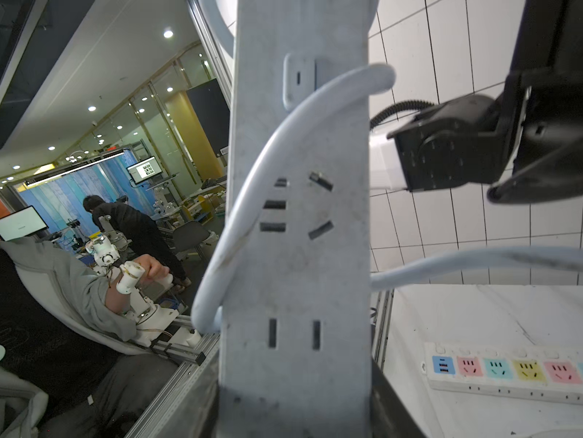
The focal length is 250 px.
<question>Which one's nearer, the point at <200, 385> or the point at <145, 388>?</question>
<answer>the point at <200, 385></answer>
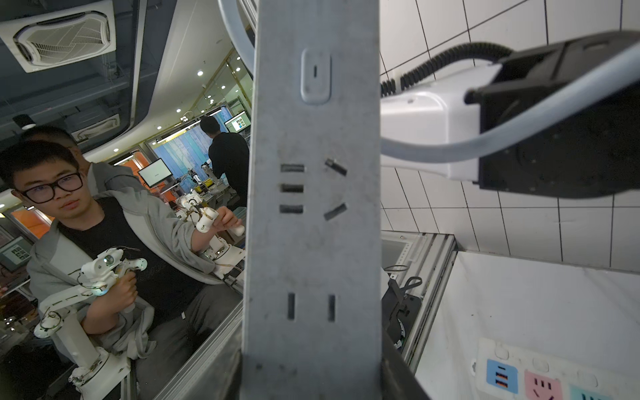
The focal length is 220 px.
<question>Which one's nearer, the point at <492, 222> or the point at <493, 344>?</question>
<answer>the point at <493, 344></answer>
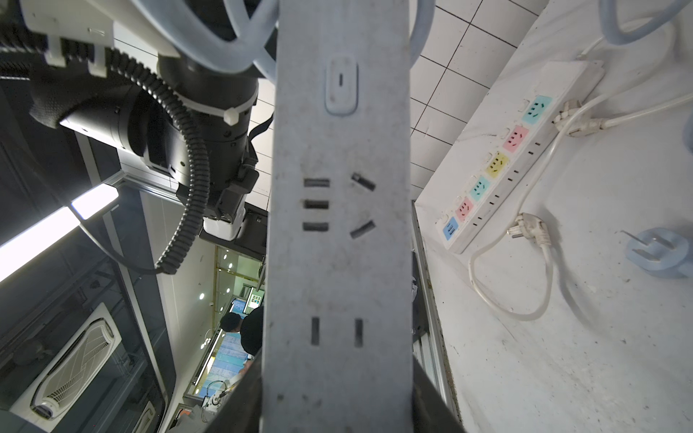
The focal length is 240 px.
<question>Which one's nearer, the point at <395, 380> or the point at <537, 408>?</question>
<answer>the point at <395, 380></answer>
